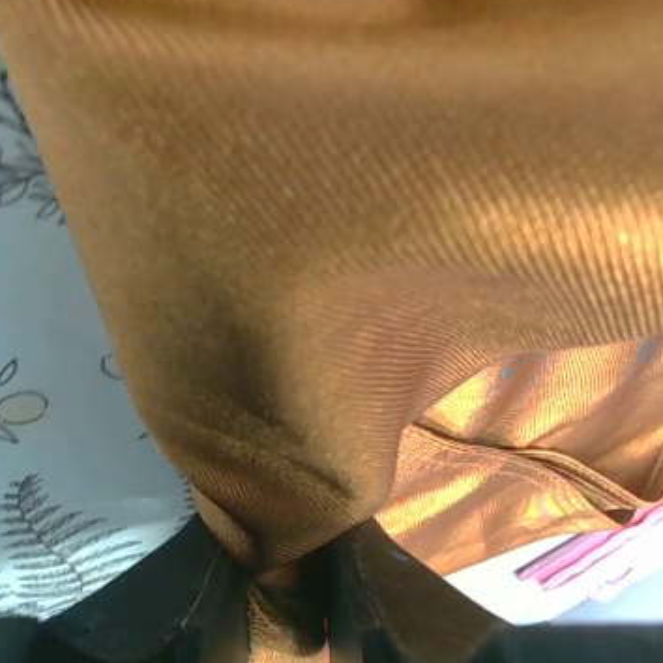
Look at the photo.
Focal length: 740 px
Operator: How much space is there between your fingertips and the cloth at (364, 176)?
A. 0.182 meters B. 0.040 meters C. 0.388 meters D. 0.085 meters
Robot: D
